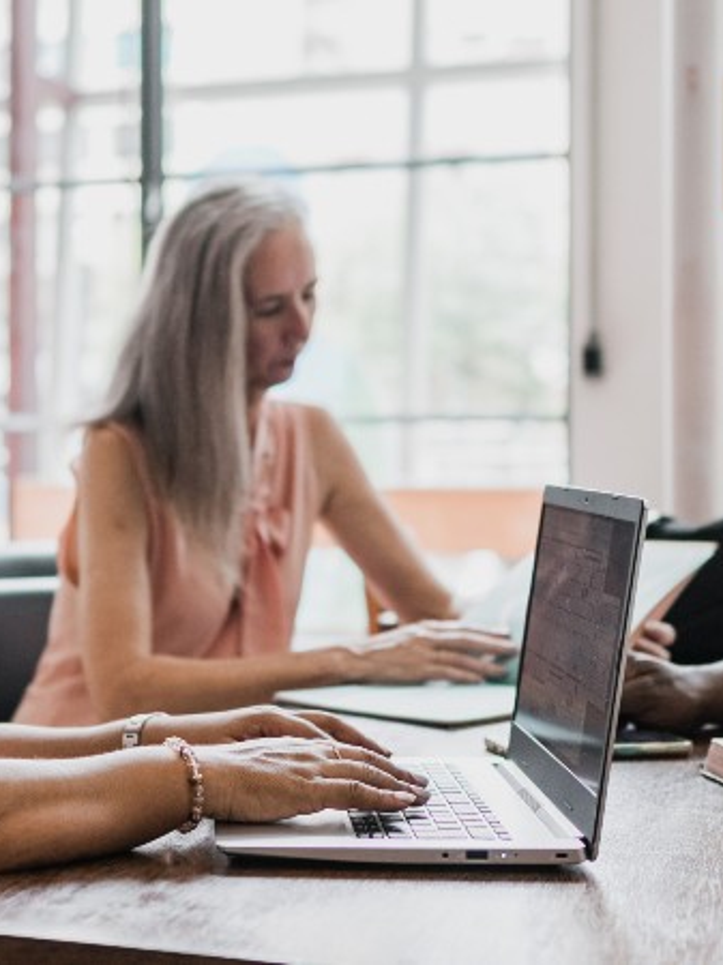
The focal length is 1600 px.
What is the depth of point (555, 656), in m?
1.195
